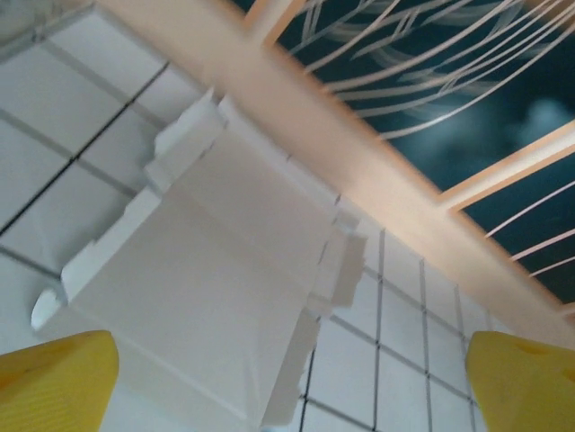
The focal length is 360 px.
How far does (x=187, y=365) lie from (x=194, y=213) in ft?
0.490

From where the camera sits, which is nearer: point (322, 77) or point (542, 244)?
point (322, 77)

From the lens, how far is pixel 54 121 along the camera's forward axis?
32.2 cm

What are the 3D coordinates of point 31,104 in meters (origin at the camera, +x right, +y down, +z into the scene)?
(-0.229, -0.102, 0.316)

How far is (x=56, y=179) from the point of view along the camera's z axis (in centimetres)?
30.0

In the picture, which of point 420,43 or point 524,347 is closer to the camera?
point 524,347

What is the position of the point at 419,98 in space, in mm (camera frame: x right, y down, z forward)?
(158, -141, 418)

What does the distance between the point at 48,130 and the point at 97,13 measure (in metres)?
0.191

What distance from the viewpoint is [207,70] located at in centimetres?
44.9

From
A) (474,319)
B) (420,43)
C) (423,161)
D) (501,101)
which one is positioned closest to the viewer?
(420,43)

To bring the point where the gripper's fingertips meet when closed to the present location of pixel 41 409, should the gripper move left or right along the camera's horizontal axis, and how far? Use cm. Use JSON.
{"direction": "left", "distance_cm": 4.8}

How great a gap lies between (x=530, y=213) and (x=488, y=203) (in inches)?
2.38

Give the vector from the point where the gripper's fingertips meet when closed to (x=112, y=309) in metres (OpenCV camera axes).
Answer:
(-0.140, 0.038, 0.188)

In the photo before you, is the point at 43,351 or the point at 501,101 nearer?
the point at 43,351

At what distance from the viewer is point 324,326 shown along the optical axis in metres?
0.412

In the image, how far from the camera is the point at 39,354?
76mm

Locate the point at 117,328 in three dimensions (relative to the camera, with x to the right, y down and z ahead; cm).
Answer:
(-13.3, 8.7, 27.7)

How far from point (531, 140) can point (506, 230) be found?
16.0cm

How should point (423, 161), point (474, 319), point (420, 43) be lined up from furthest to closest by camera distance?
point (474, 319) > point (423, 161) > point (420, 43)

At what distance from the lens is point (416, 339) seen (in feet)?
1.659

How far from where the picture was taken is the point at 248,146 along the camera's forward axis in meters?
0.473

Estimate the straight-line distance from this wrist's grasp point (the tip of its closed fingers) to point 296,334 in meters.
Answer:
0.302

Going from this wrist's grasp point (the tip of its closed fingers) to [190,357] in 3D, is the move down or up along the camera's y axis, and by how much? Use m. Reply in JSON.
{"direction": "down", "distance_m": 0.085}

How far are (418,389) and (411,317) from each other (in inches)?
3.95

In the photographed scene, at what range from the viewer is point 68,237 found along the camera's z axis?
28.6 cm

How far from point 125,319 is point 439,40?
404 mm

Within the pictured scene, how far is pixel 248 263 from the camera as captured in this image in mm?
386
